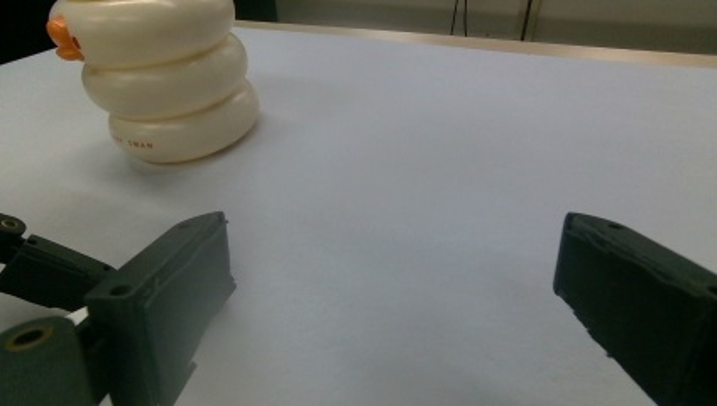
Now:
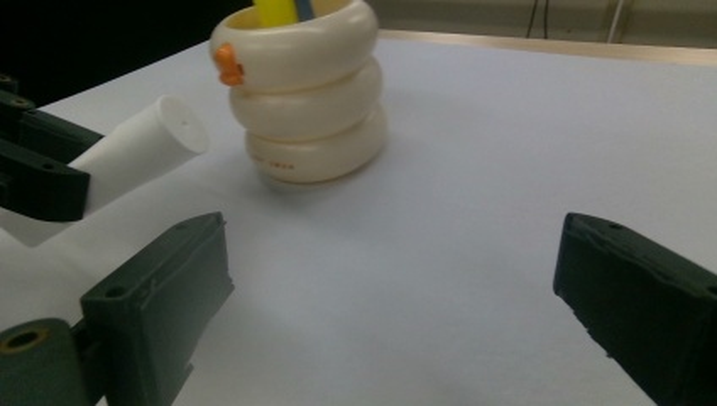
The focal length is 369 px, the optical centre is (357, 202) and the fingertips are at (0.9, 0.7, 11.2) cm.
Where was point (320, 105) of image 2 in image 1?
[177, 82]
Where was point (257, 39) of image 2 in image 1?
[98, 11]
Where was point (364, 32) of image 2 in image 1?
[219, 10]
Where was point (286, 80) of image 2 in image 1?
[134, 54]
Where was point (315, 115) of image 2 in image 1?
[169, 92]
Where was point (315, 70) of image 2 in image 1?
[163, 44]
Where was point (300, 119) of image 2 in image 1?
[152, 95]
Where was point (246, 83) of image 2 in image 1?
[86, 58]
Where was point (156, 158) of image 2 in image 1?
out of view
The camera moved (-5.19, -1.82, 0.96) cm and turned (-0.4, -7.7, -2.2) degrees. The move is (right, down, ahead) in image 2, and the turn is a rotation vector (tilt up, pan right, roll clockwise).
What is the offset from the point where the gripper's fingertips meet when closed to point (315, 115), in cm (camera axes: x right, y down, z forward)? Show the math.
Match in image 1: (169, 92)
Lens distortion: small
Corrected for the turn = (169, 92) rotated by (0.4, 7.7, 2.2) degrees = (232, 90)
Parallax in x = 232 - 315 = -83 px
Pixels from centre = 232 - 357 = -125 px
Depth = (focal length * move right - pixels from centre * move ahead) / parallax = (369 * (-5.19) - (-125) * 0.96) / (-83) = (-1915.11 - (-120)) / (-83) = -1795.11 / (-83) = 21.6 cm
Right of the camera = (x - centre x) * depth / focal length = (315 - 357) * 21.6 / 369 = -2.5 cm
Down from the camera = (y - centre y) * depth / focal length = (115 - 202) * 21.6 / 369 = -5.1 cm
From the fingertips = (right, down, depth) - fingertips = (-2.5, -5.1, 21.6) - (0.9, 0.7, 11.2) = (-3.4, -5.8, 10.4) cm
If I closed now, would that point be between the fingertips? no
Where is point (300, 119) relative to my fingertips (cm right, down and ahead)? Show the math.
Match in image 1: (152, 95)
Lens distortion: small
Corrected for the turn = (152, 95) rotated by (0.4, 7.7, 2.2) degrees = (216, 92)
Parallax in x = 216 - 300 = -84 px
Pixels from centre = 216 - 357 = -141 px
Depth = (focal length * move right - pixels from centre * move ahead) / parallax = (369 * (-5.19) - (-141) * 0.96) / (-84) = (-1915.11 - (-135.36)) / (-84) = -1779.75 / (-84) = 21.2 cm
Right of the camera = (x - centre x) * depth / focal length = (300 - 357) * 21.2 / 369 = -3.3 cm
Down from the camera = (y - centre y) * depth / focal length = (119 - 202) * 21.2 / 369 = -4.8 cm
From the fingertips = (right, down, depth) - fingertips = (-3.3, -4.8, 21.2) - (0.9, 0.7, 11.2) = (-4.2, -5.5, 10.0) cm
If I closed now, would that point be between the fingertips? no
